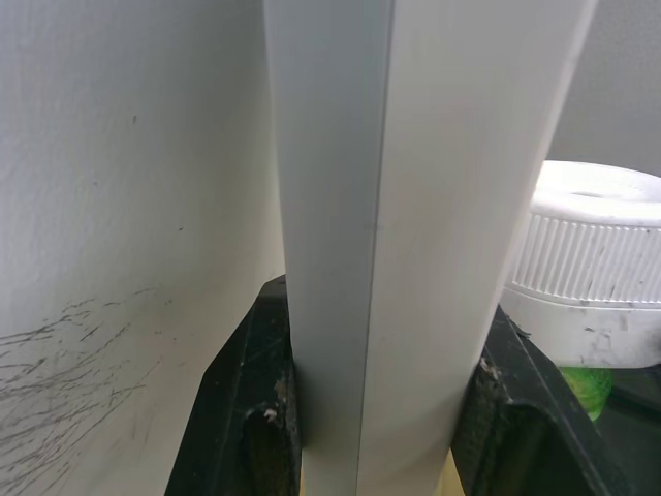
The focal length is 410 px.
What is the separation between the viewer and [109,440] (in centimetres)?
10.1

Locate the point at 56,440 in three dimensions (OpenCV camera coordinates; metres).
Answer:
(-0.058, 0.043, 0.087)

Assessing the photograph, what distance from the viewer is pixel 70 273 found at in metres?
0.080

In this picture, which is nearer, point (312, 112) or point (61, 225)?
point (312, 112)

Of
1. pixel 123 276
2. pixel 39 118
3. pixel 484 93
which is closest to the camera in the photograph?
pixel 484 93

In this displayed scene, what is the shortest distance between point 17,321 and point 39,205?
0.021 m

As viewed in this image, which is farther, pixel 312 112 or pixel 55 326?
pixel 55 326

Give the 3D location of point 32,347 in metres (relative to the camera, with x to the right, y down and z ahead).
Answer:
(-0.056, 0.020, 0.077)

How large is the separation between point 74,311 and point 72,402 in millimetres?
22

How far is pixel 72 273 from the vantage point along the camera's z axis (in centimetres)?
8.1

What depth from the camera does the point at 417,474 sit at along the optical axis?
0.237 ft

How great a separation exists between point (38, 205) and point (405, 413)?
71 mm

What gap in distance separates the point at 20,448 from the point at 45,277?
3.5cm

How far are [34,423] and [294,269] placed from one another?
0.068 metres

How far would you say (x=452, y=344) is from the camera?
58 mm

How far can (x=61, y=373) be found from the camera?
8.4 cm

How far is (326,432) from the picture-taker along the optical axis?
6.7cm

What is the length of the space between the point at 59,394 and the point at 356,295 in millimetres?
72

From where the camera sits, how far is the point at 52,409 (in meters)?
0.084

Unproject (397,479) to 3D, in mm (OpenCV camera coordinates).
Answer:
(13, 44, 74)

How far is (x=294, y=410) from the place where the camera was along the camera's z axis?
64 millimetres

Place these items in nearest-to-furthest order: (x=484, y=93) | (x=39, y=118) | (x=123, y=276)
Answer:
(x=484, y=93) → (x=39, y=118) → (x=123, y=276)

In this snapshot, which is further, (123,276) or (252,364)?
(123,276)
